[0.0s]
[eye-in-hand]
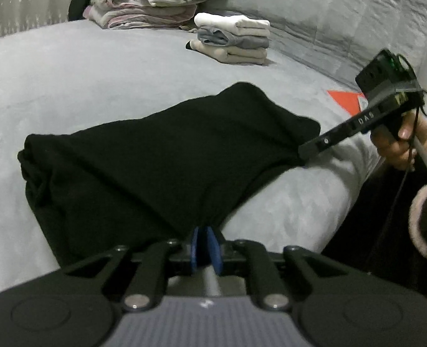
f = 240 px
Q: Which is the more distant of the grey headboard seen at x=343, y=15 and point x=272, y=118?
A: grey headboard seen at x=343, y=15
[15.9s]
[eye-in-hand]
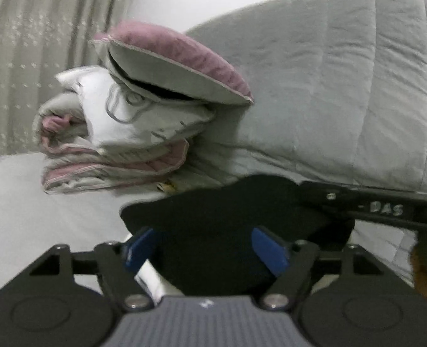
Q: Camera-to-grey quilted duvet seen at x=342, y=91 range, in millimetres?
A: 434
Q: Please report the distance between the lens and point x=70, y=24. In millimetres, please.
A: 1536
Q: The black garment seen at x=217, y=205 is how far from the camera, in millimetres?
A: 188
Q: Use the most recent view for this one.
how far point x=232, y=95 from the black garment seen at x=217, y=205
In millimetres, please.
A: 474
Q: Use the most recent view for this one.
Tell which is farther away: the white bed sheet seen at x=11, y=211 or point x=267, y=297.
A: white bed sheet seen at x=11, y=211
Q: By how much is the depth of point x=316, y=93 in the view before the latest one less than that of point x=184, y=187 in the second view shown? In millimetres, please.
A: 131
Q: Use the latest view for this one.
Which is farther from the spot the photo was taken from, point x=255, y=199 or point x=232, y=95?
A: point x=232, y=95
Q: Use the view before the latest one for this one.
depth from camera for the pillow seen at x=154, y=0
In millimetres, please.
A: 791
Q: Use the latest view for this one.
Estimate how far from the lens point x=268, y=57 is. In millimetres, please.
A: 621
